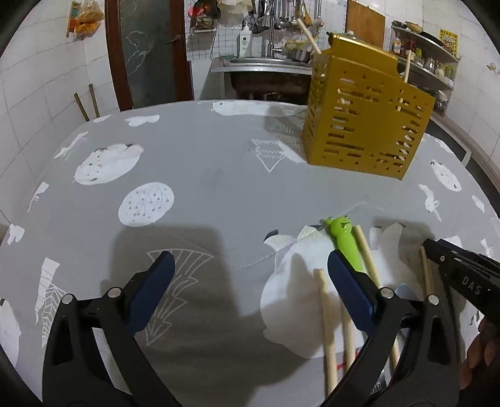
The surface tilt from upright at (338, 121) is 2 deg.
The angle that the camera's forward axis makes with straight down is 41 deg.
